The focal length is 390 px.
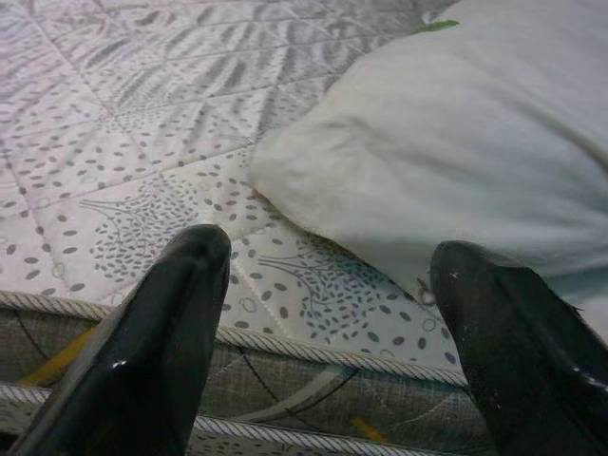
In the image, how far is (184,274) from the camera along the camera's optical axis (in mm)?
73

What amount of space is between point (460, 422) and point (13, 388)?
298 mm

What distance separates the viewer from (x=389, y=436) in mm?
258

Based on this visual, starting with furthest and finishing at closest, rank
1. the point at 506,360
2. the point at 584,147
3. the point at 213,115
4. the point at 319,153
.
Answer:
the point at 213,115 > the point at 319,153 > the point at 584,147 > the point at 506,360

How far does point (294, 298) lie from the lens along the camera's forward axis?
0.266 m

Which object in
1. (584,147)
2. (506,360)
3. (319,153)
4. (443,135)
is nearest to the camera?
(506,360)

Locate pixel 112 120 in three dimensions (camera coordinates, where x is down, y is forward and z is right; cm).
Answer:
(-10.7, 37.7, -19.3)

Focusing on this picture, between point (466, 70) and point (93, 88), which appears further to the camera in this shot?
point (93, 88)

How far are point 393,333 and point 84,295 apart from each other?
7.99 inches

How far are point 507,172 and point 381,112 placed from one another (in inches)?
3.48

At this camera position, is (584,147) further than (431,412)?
No

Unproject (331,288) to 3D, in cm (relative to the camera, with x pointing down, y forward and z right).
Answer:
(4.3, 27.7, 1.6)

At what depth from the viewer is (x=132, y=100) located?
1.332ft

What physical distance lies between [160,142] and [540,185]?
1.026 ft

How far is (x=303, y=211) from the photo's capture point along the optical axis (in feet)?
0.924

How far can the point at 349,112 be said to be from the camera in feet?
0.891

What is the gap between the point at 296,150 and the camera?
0.277 meters

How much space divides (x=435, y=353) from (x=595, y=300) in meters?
0.096

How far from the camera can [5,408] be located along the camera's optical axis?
28.4 cm

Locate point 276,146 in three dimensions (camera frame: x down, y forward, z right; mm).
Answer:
(-60, 283, -24)

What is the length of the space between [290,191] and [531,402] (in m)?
0.230

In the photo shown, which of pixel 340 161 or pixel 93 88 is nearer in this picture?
pixel 340 161

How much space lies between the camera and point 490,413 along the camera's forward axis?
0.078 m
